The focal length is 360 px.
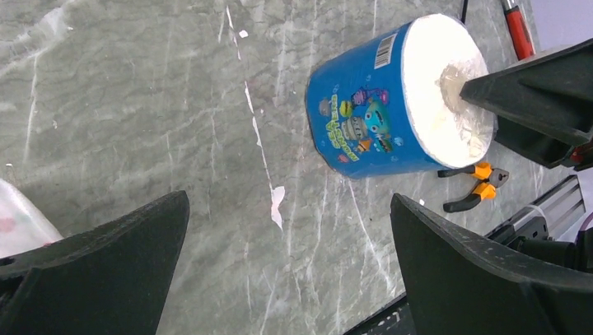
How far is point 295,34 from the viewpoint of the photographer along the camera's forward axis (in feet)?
0.98

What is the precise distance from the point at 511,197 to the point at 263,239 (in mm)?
394

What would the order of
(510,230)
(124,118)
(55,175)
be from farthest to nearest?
(510,230) → (124,118) → (55,175)

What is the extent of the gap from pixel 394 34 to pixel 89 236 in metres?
0.21

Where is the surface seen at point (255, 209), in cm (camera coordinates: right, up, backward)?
(-3.0, -3.1, -26.3)

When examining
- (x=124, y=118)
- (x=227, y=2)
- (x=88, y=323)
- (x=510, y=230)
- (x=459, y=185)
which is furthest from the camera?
(x=510, y=230)

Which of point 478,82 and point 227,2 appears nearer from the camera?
point 478,82

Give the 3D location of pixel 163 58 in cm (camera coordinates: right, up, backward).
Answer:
(-8.8, 7.2, -23.5)

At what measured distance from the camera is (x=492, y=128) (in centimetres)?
26.3

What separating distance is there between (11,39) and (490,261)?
0.24 metres

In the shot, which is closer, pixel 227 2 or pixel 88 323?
pixel 88 323

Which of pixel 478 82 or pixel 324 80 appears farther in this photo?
pixel 324 80

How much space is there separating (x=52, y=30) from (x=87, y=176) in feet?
0.28

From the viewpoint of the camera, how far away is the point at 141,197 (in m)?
0.22

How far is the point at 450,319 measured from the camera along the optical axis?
0.09 metres

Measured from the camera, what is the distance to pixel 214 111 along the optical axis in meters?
0.25

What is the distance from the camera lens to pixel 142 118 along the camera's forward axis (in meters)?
0.22

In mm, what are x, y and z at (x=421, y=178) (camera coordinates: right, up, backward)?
(133, -11, -378)

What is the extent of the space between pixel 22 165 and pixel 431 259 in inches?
8.05

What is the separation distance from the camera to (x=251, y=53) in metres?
0.27

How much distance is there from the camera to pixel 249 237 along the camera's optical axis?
25.8 centimetres

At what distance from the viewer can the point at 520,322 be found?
2.46 inches

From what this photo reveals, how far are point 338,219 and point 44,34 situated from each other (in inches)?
9.45
